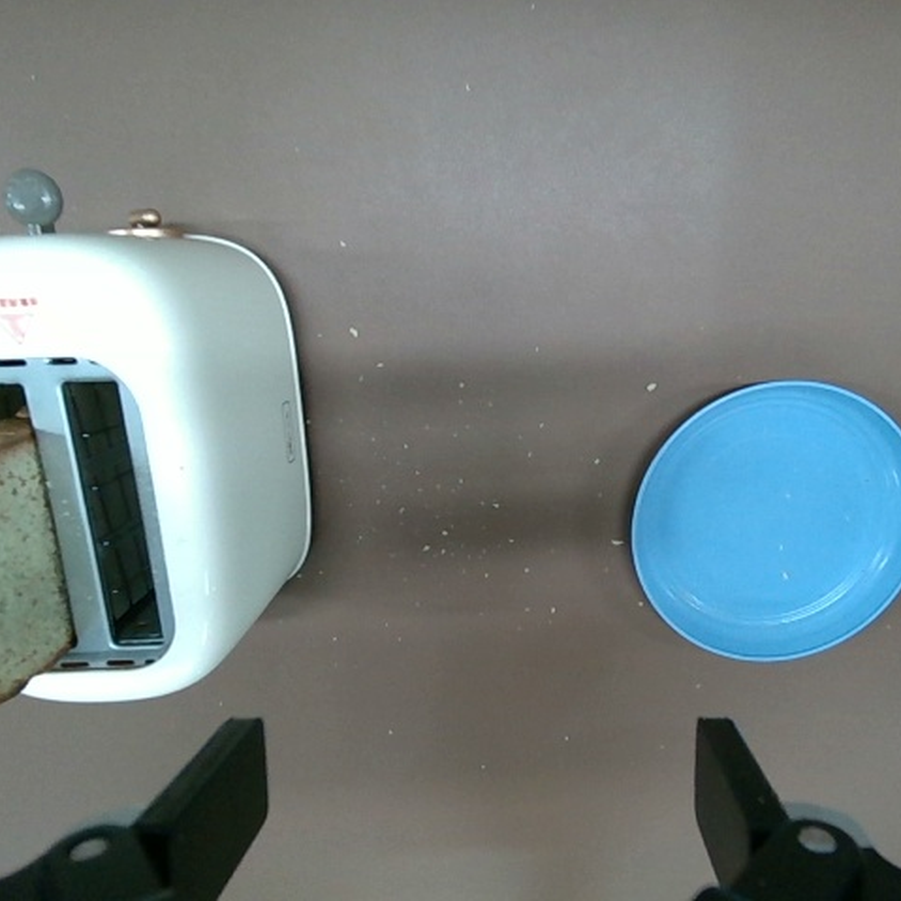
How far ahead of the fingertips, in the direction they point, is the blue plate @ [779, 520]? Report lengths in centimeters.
33.9 centimeters

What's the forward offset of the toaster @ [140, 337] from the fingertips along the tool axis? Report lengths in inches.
6.0 inches

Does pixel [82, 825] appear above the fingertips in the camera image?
No

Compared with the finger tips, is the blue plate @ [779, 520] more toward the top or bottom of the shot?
Top

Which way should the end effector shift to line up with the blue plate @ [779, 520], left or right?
Right

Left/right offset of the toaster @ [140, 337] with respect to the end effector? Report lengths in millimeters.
156 millimeters left

